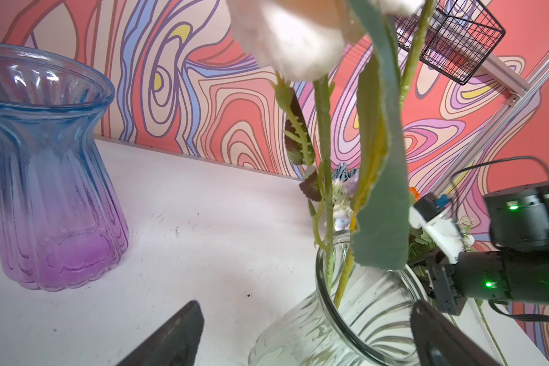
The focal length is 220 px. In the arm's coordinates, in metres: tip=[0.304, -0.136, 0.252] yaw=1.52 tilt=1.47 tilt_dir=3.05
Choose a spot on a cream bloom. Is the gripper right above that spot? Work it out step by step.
Cream bloom: pixel (297, 35)
Going straight down, the gripper lands: below the picture
Offset right in the picture ≈ -0.042 m
Offset up in the picture ≈ 0.023 m
Picture right, in the arm's axes = (cos(yaw), sin(yaw)) = (cos(1.52), sin(1.52)) = (0.051, 0.999)
Picture up, in the arm's axes = (-sin(yaw), cos(yaw)) = (-0.999, 0.051)
Move = offset right · picture right + offset up · picture up = -0.042 · (0.051, 0.999) + 0.023 · (-0.999, 0.051) = (-0.025, -0.041) m
Goal = tip + move = (0.304, -0.136) + (-0.025, -0.041) = (0.279, -0.177) m
Distance to move = √((-0.025)² + (-0.041)²) = 0.048 m
Lined up (within 0.02 m)? 0.048 ≥ 0.02, so no
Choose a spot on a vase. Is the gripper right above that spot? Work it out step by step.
Vase: pixel (60, 224)
Going straight down, the gripper lands: below the picture
Offset right in the picture ≈ -0.198 m
Offset up in the picture ≈ 0.105 m
Picture right, in the arm's axes = (cos(yaw), sin(yaw)) = (cos(1.52), sin(1.52)) = (0.051, 0.999)
Picture up, in the arm's axes = (-sin(yaw), cos(yaw)) = (-0.999, 0.051)
Move = offset right · picture right + offset up · picture up = -0.198 · (0.051, 0.999) + 0.105 · (-0.999, 0.051) = (-0.115, -0.192) m
Goal = tip + move = (0.304, -0.136) + (-0.115, -0.192) = (0.189, -0.328) m
Distance to move = √((-0.115)² + (-0.192)²) = 0.224 m
Lined up (within 0.02 m)? 0.224 ≥ 0.02, so no
